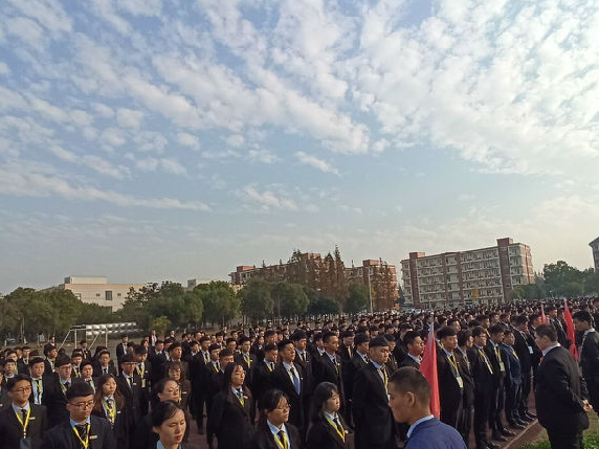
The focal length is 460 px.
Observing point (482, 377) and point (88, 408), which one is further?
point (482, 377)

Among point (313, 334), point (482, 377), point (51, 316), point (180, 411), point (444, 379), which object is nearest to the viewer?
point (180, 411)

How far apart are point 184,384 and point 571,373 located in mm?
5689

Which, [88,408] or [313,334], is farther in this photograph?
[313,334]

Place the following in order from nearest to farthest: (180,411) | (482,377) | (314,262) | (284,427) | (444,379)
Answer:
(180,411) < (284,427) < (444,379) < (482,377) < (314,262)

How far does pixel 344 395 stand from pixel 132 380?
3633 mm

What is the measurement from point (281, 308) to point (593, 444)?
157 ft

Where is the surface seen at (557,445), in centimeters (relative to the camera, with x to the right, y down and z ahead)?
(280, 241, 472)

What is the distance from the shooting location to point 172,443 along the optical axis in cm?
294

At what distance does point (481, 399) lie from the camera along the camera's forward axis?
727 centimetres

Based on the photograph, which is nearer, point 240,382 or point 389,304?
point 240,382

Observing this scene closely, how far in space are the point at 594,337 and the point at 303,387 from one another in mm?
4699

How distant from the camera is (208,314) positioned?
152 feet

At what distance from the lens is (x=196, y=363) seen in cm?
1000

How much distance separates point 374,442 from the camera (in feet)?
15.5

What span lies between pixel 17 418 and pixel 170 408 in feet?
9.89

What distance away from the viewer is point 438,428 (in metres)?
2.44

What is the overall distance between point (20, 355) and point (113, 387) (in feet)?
25.2

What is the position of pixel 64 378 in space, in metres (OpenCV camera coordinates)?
(-3.67, 2.45, 7.17)

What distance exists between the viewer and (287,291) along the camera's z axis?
5266 centimetres

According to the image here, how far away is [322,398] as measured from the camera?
4.17m

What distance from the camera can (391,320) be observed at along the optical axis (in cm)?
1663

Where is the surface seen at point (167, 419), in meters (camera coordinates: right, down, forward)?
(-0.86, 1.28, 2.93)
